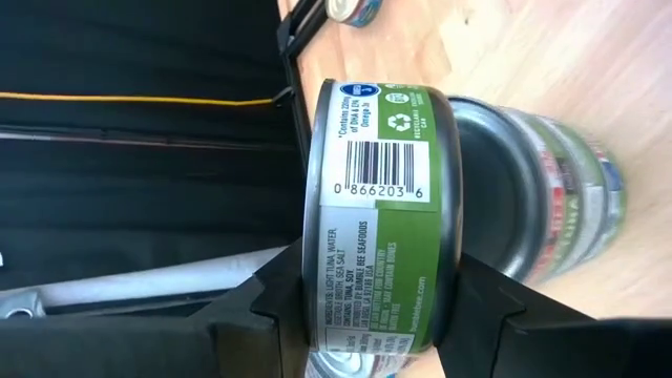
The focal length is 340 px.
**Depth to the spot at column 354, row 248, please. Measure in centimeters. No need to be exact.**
Roughly 7 cm.

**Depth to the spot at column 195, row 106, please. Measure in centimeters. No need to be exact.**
Roughly 174 cm.

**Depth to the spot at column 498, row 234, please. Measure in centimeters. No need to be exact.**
Roughly 12 cm.

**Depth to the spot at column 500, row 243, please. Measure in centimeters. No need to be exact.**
Roughly 11 cm.

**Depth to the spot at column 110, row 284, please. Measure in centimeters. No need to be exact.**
Roughly 108 cm.

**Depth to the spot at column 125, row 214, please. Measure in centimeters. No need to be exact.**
Roughly 127 cm.

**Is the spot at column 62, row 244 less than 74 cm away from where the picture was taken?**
Nope.

